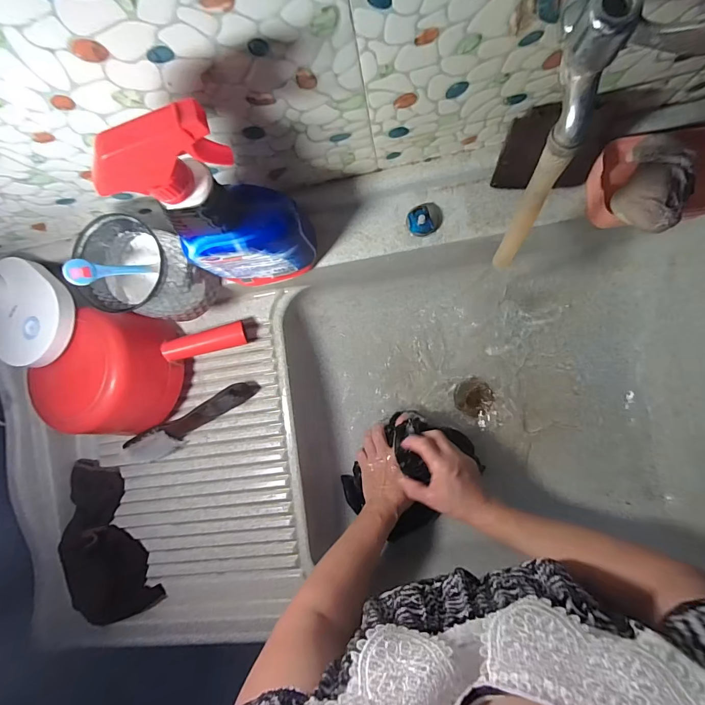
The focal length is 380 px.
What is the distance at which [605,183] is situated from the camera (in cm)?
42.2

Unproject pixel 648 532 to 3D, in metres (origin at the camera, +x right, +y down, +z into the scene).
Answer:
(0.435, 0.265, 0.566)

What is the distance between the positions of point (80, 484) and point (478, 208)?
66.5 centimetres

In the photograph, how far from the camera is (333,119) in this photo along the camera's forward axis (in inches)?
13.30

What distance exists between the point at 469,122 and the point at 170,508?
62.6 cm

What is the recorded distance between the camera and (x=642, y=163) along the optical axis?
1.288 feet

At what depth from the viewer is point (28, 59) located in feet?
0.756

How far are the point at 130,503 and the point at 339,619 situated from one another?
38.1 centimetres

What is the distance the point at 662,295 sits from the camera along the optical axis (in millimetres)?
537

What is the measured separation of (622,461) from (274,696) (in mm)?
568

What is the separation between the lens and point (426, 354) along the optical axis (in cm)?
66.0

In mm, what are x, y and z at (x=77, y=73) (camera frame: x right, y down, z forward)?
(-175, -178, 245)

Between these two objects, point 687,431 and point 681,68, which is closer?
point 681,68

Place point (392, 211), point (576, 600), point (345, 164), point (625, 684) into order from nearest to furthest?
point (625, 684), point (576, 600), point (345, 164), point (392, 211)

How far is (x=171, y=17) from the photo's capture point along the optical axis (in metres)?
0.217

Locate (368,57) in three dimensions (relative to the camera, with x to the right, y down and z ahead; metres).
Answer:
(0.011, -0.208, 0.272)

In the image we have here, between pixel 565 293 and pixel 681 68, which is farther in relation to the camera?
pixel 565 293

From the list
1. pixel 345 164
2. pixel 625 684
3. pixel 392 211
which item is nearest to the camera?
pixel 625 684

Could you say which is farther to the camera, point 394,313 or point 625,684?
point 394,313

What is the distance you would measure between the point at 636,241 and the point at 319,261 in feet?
1.487

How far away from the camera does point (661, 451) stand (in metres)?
0.561

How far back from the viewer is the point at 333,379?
663mm

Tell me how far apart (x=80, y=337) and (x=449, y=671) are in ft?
1.706
